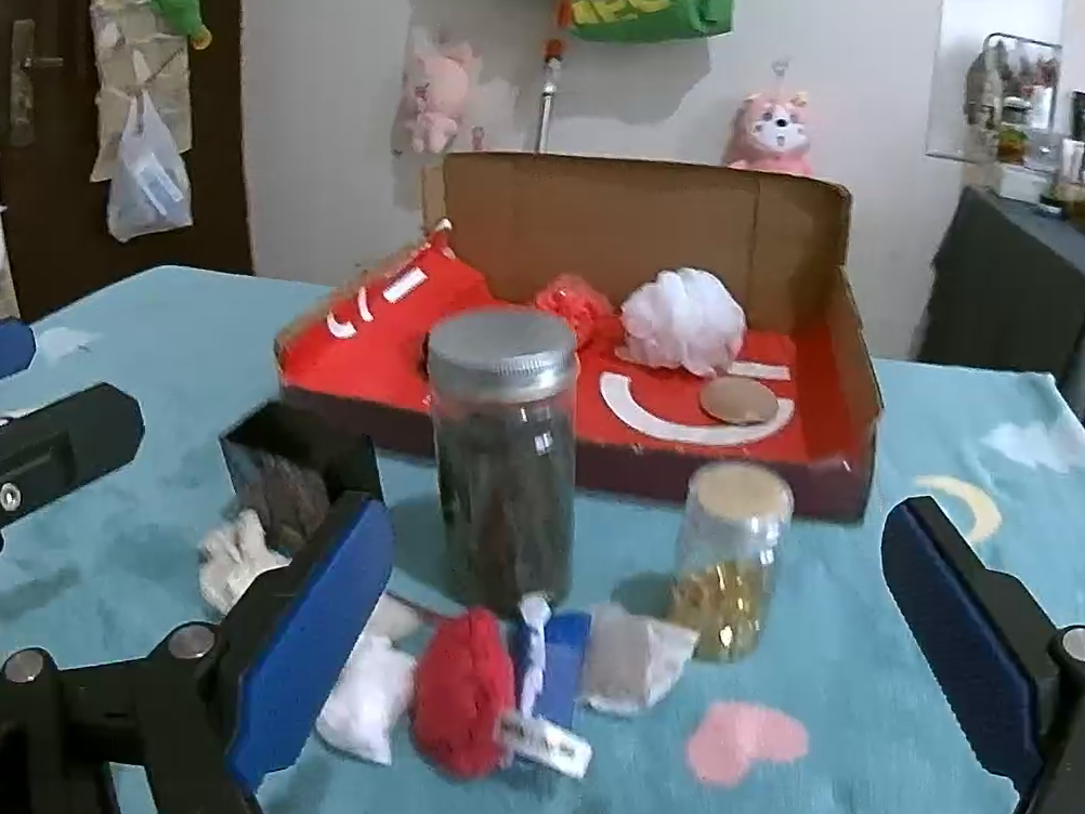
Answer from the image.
Query: Hey, can you tell me if the tall jar seen at (507, 463) is wider than 3 cm?
Result: yes
Query: The white puff doesn't move. Which way, right or left, does the red yarn ball need to travel in the image to reach it?
Result: right
Query: With respect to the small jar seen at (732, 561), is the tall jar seen at (507, 463) on the right or the left as seen in the photo?
Result: left
Query: Toward the white puff: does the tall jar seen at (507, 463) go closer to the camera or farther from the camera?
Result: farther
Query: Moving the white puff toward the tall jar seen at (507, 463): up or down, as seen in the picture?
Result: down
Query: Which vertical direction in the image is the red yarn ball from the small jar seen at (732, 561)? Answer up or down.
Result: down
Query: Suppose the white puff doesn't move. Would the small jar seen at (732, 561) have to travel farther from the camera or closer to the camera to reach it?
Result: farther
